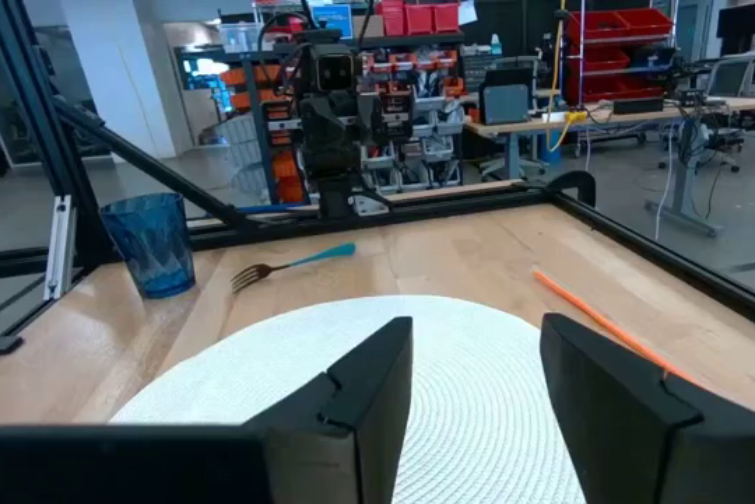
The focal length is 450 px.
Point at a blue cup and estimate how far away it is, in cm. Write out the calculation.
Pixel: (144, 219)
Opposite edges: (140, 196), (158, 298)
Size in pixels = sqrt((158 - 140)**2 + (298 - 196)**2) = 104 px
Physical size ~ 12.9 cm
Depth = focal length * physical size / size in pixels = 450 * 12.9 / 104 = 55.8 cm
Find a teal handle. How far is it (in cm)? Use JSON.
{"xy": [343, 251], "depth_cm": 63.9}
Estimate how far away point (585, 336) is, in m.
0.089
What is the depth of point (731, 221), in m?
2.939
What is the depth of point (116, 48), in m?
4.280
